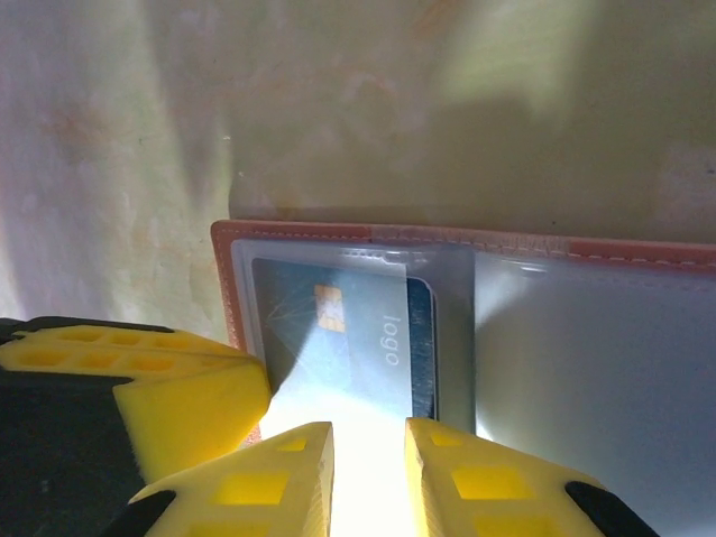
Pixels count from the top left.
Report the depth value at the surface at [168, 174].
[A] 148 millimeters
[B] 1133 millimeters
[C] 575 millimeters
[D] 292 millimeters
A
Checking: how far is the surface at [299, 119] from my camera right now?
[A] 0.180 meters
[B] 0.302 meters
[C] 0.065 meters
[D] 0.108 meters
D
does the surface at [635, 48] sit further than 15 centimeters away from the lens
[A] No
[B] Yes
A
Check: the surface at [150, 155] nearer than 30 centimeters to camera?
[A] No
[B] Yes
B
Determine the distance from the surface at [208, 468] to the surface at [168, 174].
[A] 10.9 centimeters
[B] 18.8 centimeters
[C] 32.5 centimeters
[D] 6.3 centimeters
A
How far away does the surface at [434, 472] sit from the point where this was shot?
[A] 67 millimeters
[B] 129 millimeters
A
